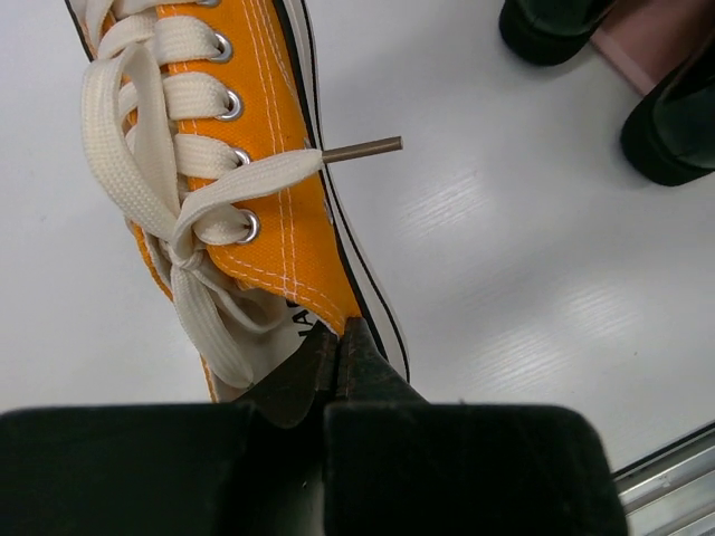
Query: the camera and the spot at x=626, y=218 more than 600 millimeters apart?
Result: nope
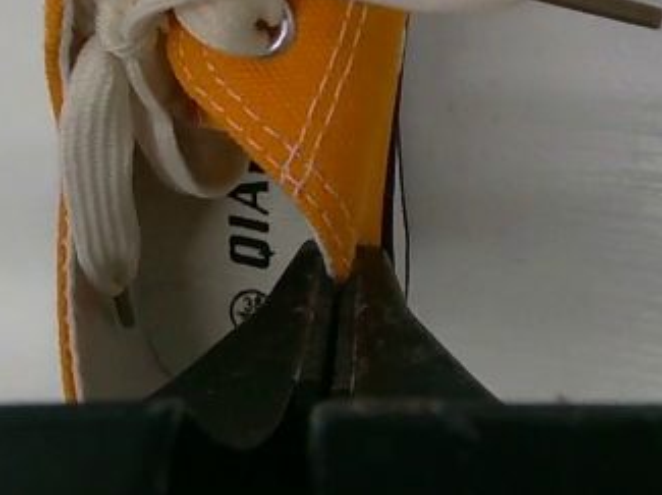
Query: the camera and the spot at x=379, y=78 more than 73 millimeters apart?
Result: yep
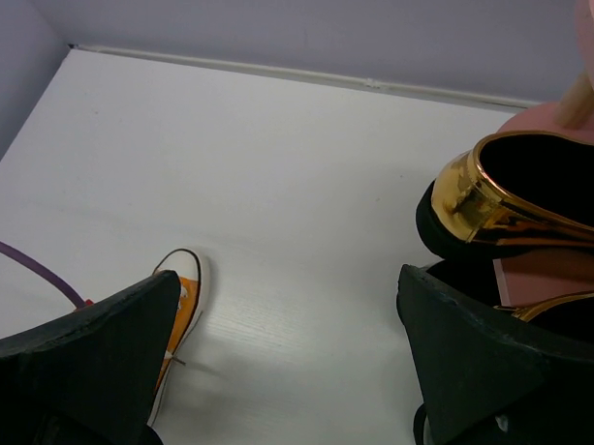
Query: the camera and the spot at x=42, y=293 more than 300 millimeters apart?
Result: yep
